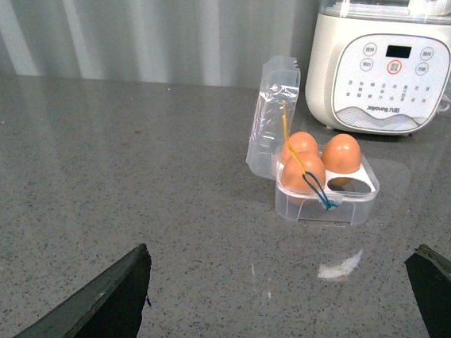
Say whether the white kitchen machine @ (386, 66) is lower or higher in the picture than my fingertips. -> higher
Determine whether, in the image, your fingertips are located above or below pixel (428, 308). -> above
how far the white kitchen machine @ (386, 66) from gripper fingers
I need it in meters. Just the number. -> 0.416
